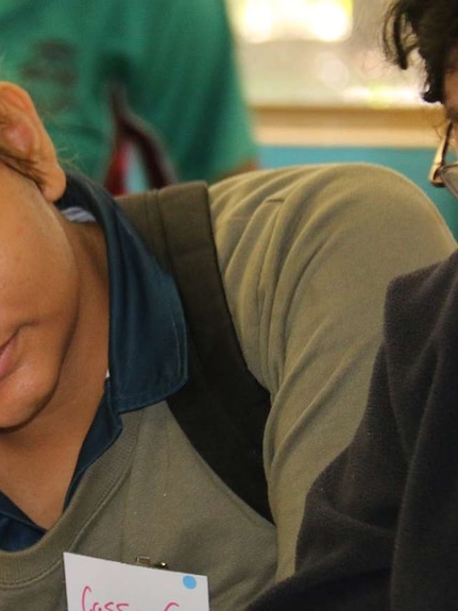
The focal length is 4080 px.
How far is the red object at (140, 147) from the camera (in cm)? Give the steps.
Endpoints: (112, 86), (155, 189)
Physical span ≈ 8.4 cm
Apparent span = √((155 − 112)² + (189 − 86)²) = 112 px
Distance from the camera = focal length × physical span ÷ apparent span = 4080 × 8.4 ÷ 112 = 306.0 cm
